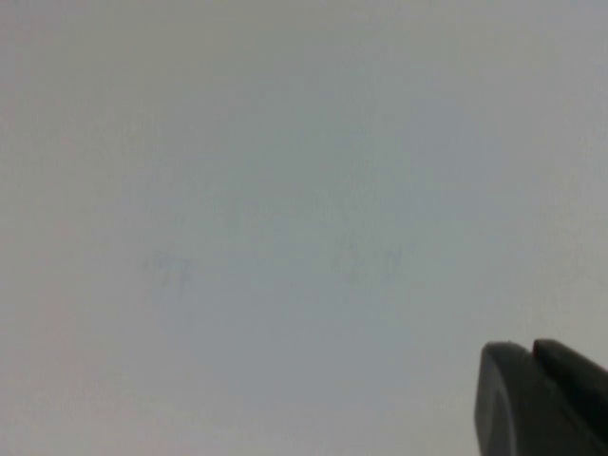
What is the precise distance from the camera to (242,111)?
12.30 inches

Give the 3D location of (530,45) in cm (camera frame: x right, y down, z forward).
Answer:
(12.4, -10.6, 31.4)

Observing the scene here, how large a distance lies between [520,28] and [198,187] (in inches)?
7.63

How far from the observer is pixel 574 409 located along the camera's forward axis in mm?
86

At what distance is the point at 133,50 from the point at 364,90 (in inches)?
4.92

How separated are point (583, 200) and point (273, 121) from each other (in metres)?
0.177

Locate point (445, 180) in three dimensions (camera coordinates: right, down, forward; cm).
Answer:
(7.9, -3.4, 31.8)

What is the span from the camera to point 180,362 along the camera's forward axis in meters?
0.326

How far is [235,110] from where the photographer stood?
0.312 meters

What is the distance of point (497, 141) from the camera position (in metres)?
0.317

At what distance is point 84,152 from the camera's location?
1.031 feet

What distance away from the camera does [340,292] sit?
32.2 cm

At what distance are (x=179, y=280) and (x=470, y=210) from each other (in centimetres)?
16.6

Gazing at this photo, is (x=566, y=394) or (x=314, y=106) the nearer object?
(x=566, y=394)

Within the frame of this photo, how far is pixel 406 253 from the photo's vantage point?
0.321 m

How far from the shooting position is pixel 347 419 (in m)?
0.330

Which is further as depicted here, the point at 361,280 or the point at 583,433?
the point at 361,280

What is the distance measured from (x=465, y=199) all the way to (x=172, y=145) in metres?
0.163

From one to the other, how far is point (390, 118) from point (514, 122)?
0.222 feet

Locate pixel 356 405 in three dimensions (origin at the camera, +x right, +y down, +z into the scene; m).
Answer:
(0.032, 0.094, 0.329)

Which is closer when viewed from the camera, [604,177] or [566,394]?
[566,394]
